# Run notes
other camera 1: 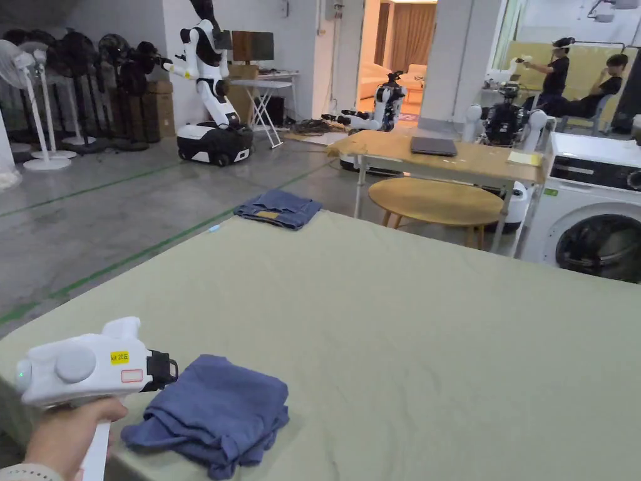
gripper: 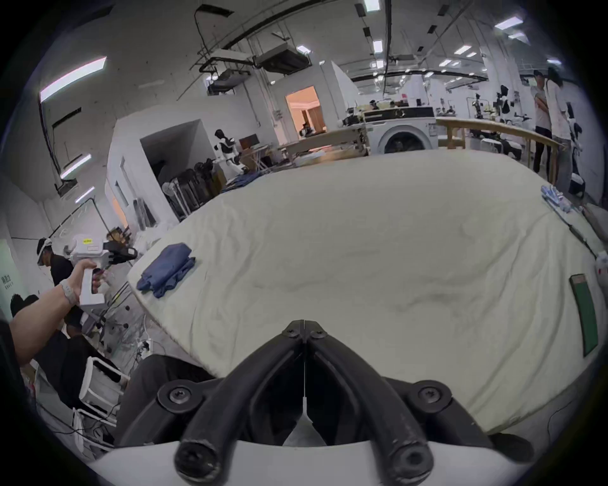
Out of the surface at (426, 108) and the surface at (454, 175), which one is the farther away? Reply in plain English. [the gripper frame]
I think the surface at (426, 108).
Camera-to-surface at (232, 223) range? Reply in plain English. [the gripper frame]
Estimated at 618 millimetres.
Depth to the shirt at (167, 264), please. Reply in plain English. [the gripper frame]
It's 436 millimetres away.
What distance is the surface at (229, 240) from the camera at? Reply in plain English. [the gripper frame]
507 millimetres from the camera.
